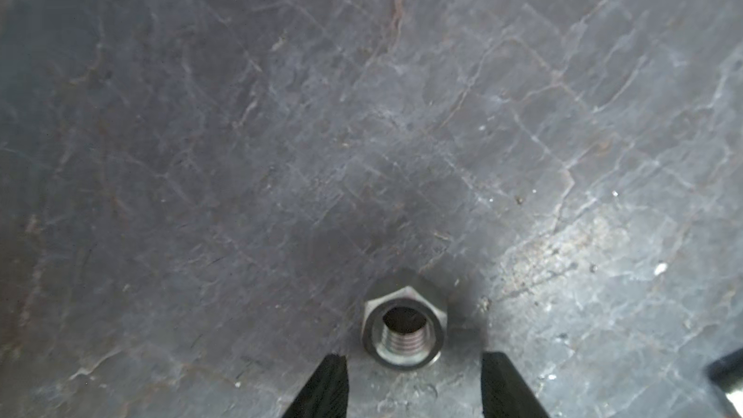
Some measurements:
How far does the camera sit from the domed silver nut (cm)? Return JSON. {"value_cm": 9.5}
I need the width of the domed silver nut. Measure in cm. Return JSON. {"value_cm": 2.5}
